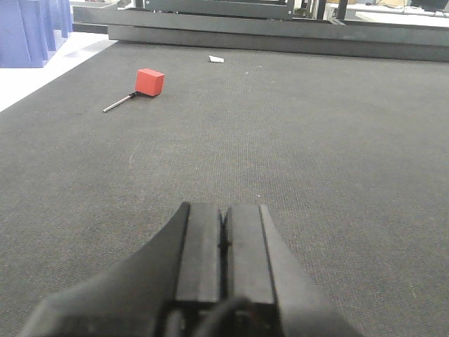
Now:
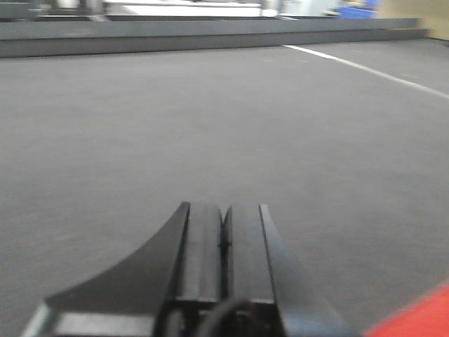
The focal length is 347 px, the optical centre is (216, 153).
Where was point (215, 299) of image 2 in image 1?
moved
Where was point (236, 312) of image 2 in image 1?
on the gripper
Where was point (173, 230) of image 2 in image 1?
on the gripper
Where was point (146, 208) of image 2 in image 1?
[257, 201]
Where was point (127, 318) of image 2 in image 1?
on the gripper
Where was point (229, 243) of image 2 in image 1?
on the gripper
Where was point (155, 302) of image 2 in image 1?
on the gripper
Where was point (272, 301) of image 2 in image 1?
on the gripper
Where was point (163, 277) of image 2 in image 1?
on the gripper
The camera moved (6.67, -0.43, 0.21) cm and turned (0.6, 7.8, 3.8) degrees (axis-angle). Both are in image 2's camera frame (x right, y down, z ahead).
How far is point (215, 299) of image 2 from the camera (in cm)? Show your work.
Match in image 1: it moved, so can't triangulate
Depth ≈ 8.1 cm
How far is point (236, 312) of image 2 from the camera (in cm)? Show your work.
Match in image 1: it moves with the camera, so can't triangulate
Depth ≈ 7.6 cm
